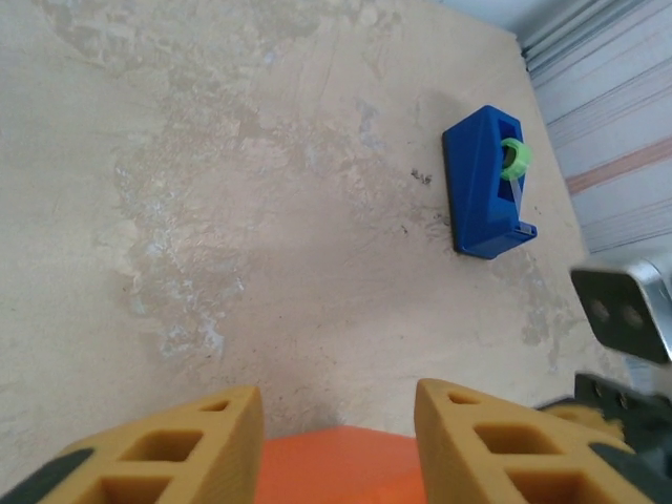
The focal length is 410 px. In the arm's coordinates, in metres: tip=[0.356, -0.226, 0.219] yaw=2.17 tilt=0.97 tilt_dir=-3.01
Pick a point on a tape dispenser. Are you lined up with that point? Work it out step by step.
Tape dispenser: at (485, 184)
Going straight down, the gripper lands at: (155, 404)
Offset right in the image ≈ 0.278 m
Offset up in the image ≈ 0.216 m
Image right, in the arm's axes = (cos(yaw), sin(yaw)) = (cos(2.17), sin(2.17)) = (-0.564, 0.826)
Image up, in the arm's axes = (-sin(yaw), cos(yaw)) = (-0.826, -0.564)
Move = offset right × image right + offset up × image up = 0.278 × (-0.564, 0.826) + 0.216 × (-0.826, -0.564) = (-0.335, 0.108) m
New position = tip + move = (0.356, -0.226) + (-0.335, 0.108) = (0.021, -0.118) m
Length of the move = √((-0.335)² + 0.108²) = 0.352 m
Lined up (within 0.02 m)? 0.352 ≥ 0.02, so no
